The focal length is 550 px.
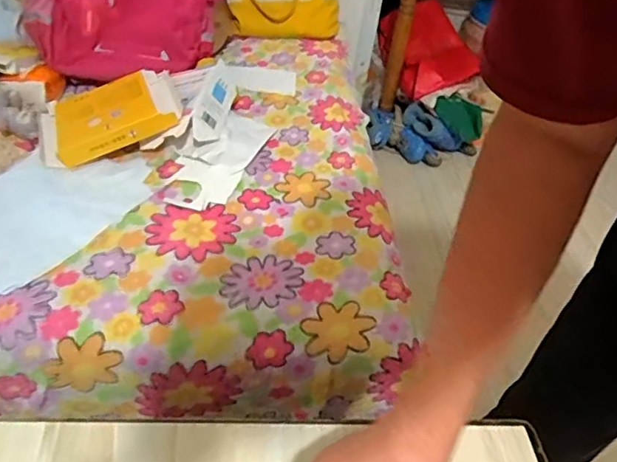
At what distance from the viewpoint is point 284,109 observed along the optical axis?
116.0cm

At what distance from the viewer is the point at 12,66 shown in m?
1.003

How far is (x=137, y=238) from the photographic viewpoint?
0.843 meters

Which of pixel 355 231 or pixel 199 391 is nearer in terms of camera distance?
pixel 199 391

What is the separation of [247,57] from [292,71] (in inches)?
4.50

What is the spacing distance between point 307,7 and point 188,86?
490 millimetres

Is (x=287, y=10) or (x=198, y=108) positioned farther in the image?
(x=287, y=10)

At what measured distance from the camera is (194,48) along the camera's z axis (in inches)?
44.12

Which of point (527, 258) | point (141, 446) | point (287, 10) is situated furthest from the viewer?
point (287, 10)

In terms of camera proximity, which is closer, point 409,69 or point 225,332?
point 225,332

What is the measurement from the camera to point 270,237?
34.72 inches

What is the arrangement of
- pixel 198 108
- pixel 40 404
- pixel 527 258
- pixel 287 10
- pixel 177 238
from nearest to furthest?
pixel 527 258, pixel 40 404, pixel 177 238, pixel 198 108, pixel 287 10

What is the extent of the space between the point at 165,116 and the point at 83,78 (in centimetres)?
30.0

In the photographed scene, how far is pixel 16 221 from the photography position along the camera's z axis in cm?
81.0

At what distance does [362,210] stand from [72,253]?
0.464 meters

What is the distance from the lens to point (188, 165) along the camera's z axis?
968mm

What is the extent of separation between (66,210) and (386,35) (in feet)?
4.443

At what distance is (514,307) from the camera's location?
35.0 cm

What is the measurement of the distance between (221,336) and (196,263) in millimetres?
129

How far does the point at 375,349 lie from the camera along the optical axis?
0.790 metres

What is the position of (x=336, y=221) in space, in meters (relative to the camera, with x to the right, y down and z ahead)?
(0.047, -0.017, 0.924)

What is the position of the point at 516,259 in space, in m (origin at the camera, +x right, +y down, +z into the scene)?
(0.131, 0.017, 0.350)

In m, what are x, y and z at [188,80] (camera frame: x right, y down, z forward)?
(-0.230, -0.288, 1.039)
